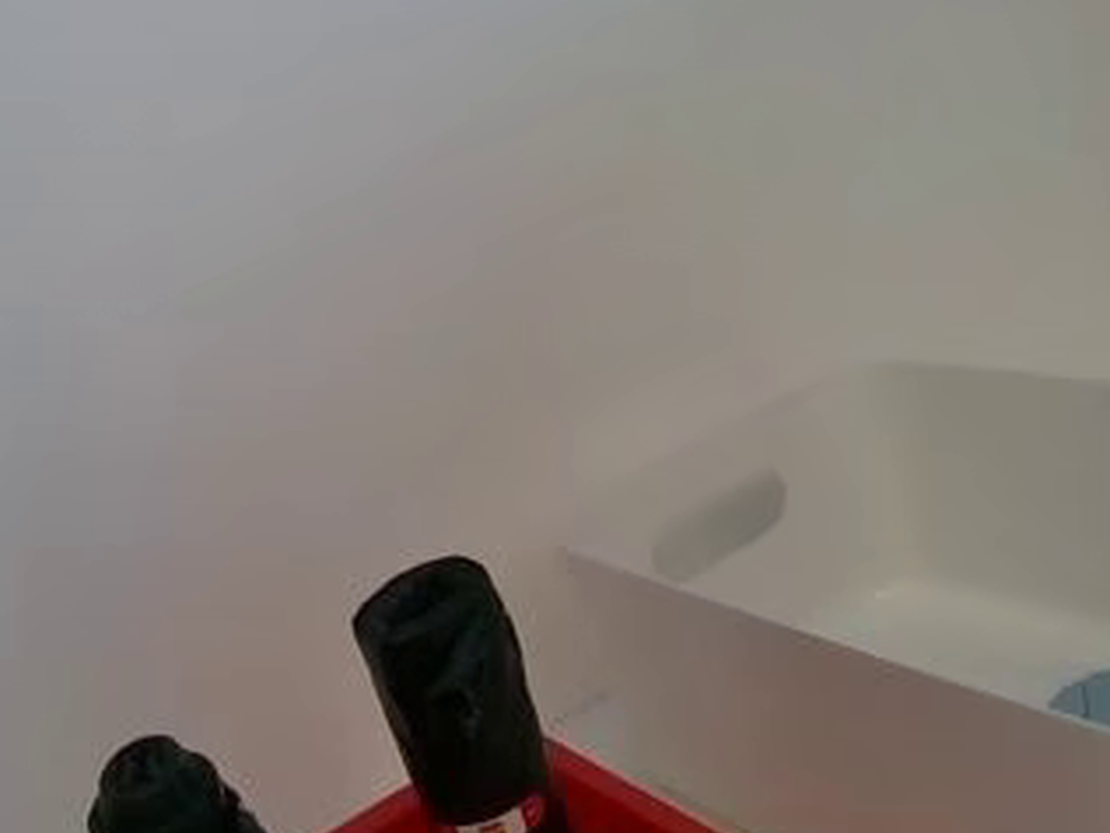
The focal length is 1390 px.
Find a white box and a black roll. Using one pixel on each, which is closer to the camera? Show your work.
White box: at (856, 593), depth ≈ 63.3 cm
Black roll: at (435, 631), depth ≈ 39.2 cm
Compare the depths: 39.2 < 63.3
Closer to the camera: black roll
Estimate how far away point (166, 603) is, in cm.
53.0
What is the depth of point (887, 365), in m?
0.601
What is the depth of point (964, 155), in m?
0.703
